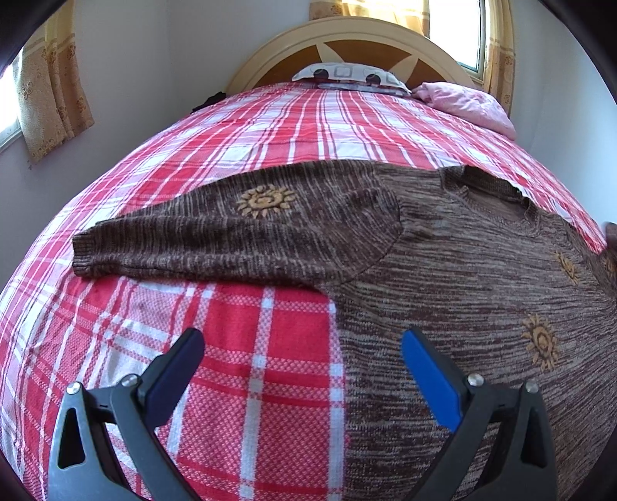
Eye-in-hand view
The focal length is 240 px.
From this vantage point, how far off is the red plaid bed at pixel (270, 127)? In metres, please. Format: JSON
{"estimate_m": 0.412}
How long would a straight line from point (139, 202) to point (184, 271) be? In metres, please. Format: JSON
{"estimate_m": 0.166}
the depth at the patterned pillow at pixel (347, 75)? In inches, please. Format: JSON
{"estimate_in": 36.5}
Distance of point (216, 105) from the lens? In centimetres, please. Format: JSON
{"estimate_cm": 74.4}
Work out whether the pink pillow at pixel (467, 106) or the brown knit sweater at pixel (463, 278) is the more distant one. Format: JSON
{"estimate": "pink pillow"}
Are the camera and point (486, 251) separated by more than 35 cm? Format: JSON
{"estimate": false}
